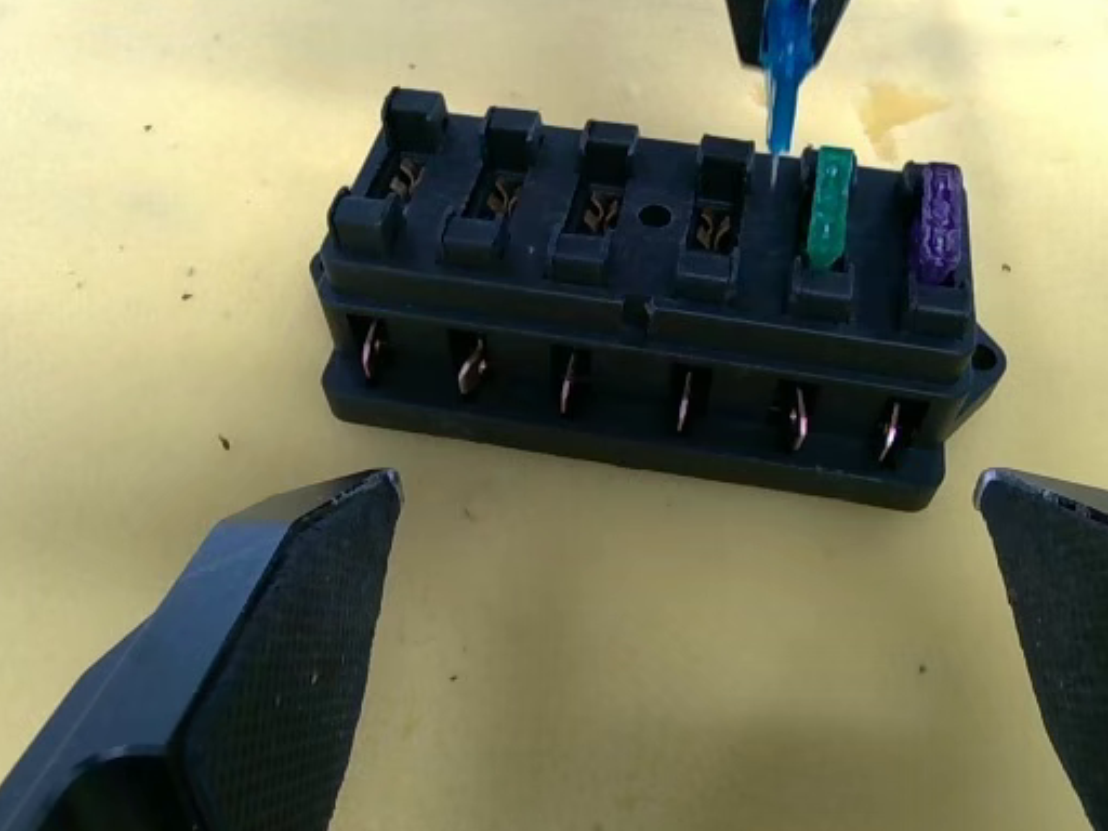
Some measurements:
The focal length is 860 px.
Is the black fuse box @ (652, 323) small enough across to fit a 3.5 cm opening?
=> no
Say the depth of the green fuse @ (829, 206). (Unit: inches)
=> 5 in
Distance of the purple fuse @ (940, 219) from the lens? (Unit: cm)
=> 12 cm
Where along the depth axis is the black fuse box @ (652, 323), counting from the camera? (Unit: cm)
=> 12 cm
